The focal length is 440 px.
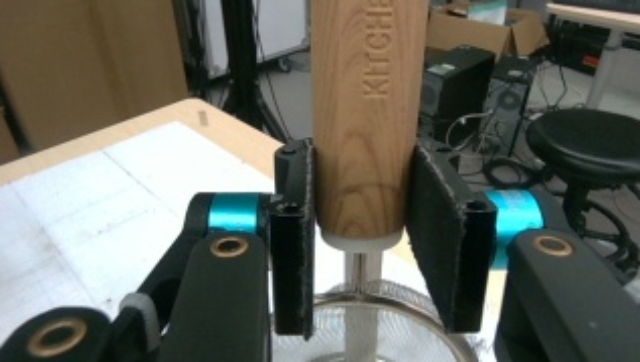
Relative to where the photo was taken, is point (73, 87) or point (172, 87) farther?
point (172, 87)

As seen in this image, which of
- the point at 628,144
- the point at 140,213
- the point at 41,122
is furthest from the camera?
the point at 41,122

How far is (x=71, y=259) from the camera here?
0.482 metres

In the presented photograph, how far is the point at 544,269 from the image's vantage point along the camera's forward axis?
6.4 centimetres

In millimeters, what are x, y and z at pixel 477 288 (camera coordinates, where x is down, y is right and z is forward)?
(20, 29, 81)

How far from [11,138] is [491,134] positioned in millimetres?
1883

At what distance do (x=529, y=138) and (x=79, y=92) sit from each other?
5.452 ft

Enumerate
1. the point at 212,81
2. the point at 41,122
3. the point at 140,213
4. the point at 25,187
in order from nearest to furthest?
the point at 140,213 → the point at 25,187 → the point at 41,122 → the point at 212,81

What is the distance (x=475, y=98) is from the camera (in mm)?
1749

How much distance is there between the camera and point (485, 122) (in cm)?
170.2

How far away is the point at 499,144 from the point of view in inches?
67.87

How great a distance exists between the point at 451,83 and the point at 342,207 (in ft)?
5.320

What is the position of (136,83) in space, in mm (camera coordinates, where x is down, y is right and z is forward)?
(-431, -816, 1915)

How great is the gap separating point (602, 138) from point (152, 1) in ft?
5.688

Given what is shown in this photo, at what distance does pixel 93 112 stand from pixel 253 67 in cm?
78.4

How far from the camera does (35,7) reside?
152.8 cm

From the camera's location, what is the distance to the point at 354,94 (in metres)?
0.097

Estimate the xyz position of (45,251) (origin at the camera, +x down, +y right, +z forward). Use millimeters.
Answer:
(80, -310, 493)

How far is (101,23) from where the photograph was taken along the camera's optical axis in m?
1.715

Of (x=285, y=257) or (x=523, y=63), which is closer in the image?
(x=285, y=257)

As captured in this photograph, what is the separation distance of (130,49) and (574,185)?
1.725 meters

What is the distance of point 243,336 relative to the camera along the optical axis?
5.3 cm
